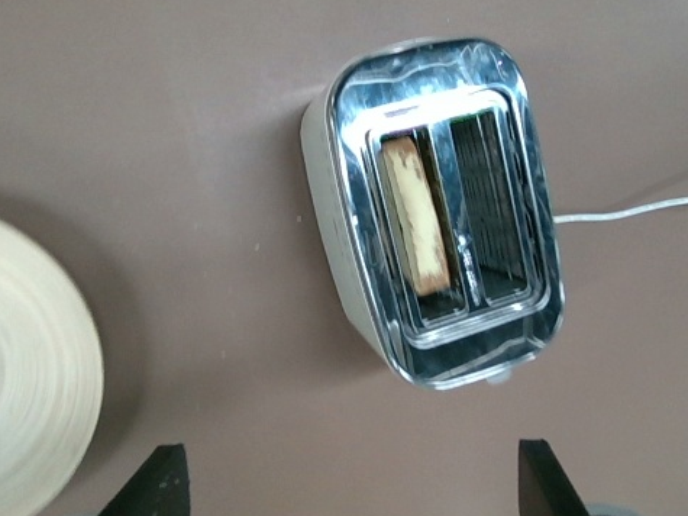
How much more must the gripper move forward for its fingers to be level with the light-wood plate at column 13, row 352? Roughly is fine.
Approximately 297 millimetres.
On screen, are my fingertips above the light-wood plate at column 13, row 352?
No.
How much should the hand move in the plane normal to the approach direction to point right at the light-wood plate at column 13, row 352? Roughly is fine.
Left 302 millimetres and down 63 millimetres.
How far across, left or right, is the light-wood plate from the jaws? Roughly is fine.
Left 302 millimetres.
